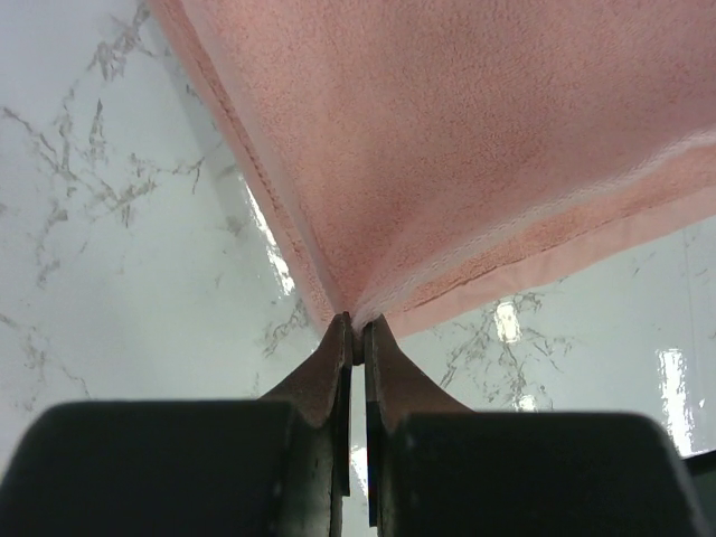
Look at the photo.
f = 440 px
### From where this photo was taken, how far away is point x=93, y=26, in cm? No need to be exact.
18 cm, roughly.

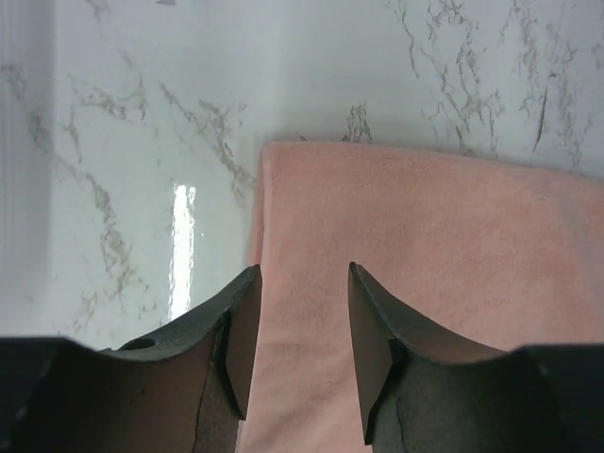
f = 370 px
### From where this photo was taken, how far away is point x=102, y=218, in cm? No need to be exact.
27 cm, roughly.

